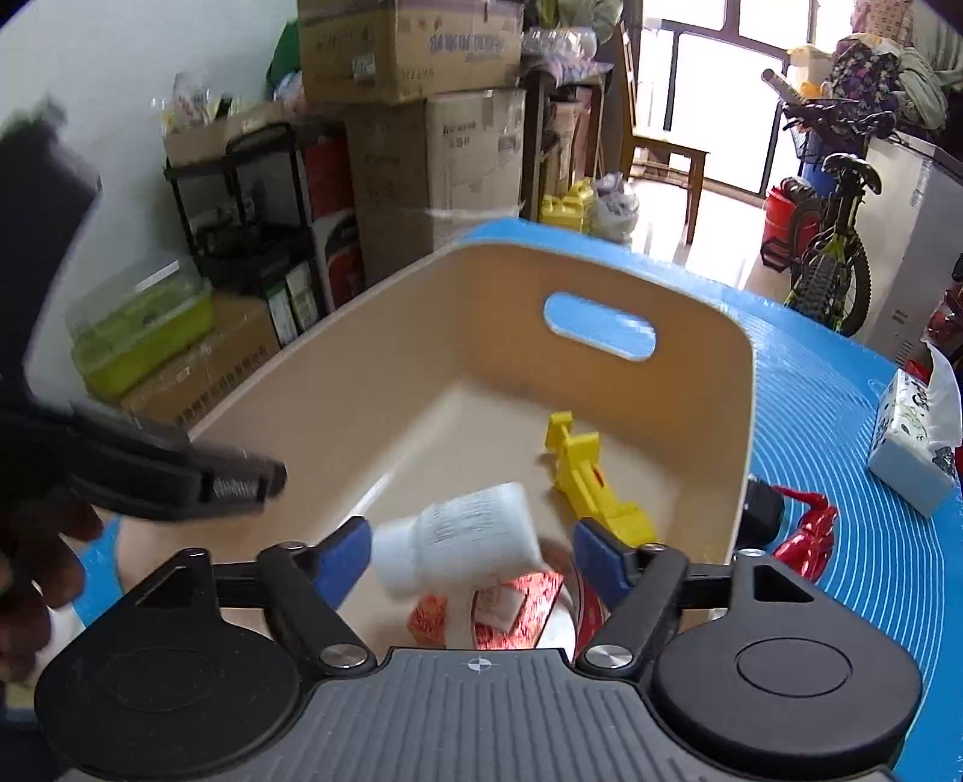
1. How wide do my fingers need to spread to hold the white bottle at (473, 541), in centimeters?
roughly 3.5 centimeters
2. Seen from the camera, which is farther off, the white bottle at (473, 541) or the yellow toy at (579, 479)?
the yellow toy
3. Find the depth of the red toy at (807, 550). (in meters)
roughly 0.214 meters
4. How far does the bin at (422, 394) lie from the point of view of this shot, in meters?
roughly 0.313 meters
